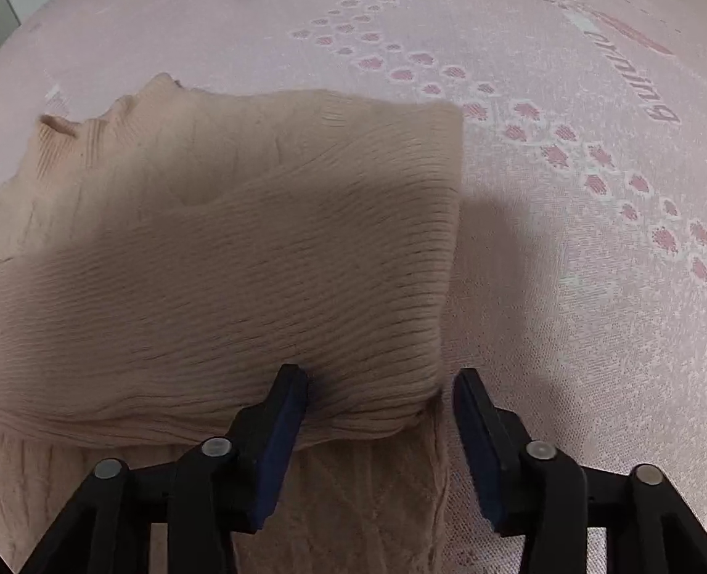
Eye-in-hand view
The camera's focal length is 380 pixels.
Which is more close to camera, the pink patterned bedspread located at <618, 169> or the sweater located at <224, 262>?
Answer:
The sweater
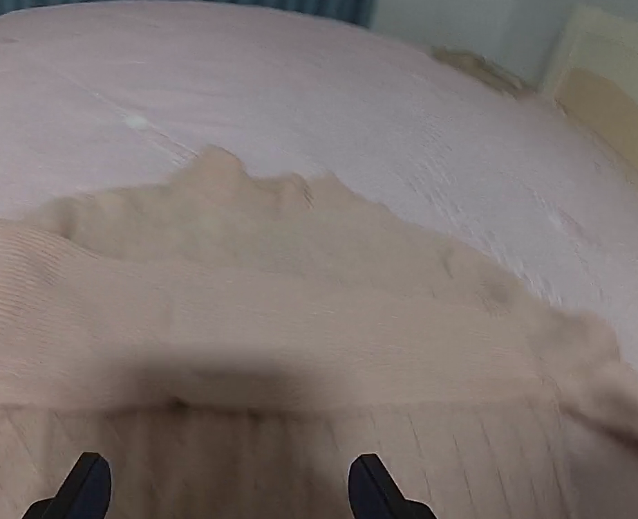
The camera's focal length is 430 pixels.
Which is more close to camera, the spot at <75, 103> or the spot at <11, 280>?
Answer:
The spot at <11, 280>
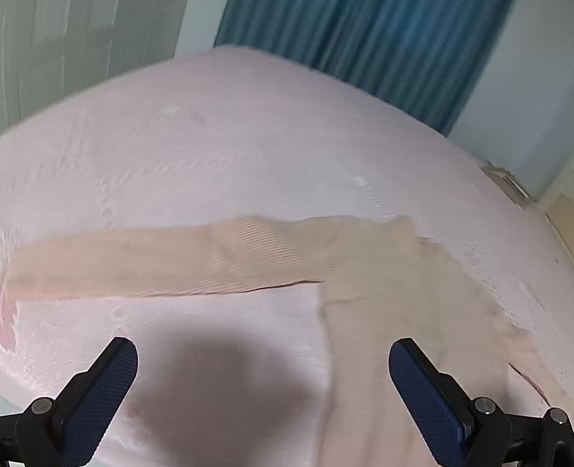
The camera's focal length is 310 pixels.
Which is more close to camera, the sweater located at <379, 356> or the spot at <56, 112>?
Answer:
The sweater located at <379, 356>
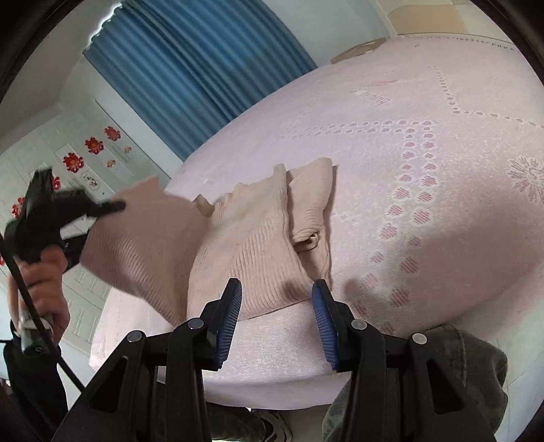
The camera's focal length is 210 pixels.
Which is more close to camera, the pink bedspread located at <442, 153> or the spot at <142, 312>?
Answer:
The pink bedspread located at <442, 153>
